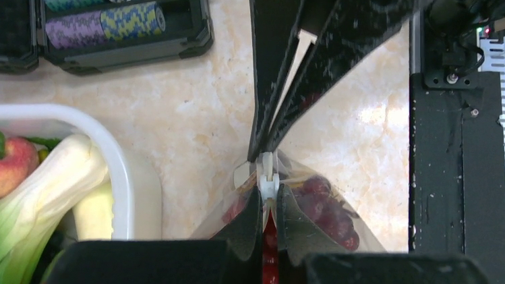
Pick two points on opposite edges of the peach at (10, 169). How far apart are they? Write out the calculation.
Physical span ~ 5.8 cm
Endpoints: (10, 137), (10, 191)
Apparent span = 191 - 137 = 54 px
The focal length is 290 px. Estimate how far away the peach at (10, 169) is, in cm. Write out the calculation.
Depth = focal length * physical span / apparent span = 290 * 5.8 / 54 = 31.1 cm
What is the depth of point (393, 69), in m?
0.40
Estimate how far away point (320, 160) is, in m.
0.39
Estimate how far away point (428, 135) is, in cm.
38.1
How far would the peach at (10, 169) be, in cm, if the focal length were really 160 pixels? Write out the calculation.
Depth = focal length * physical span / apparent span = 160 * 5.8 / 54 = 17.2 cm
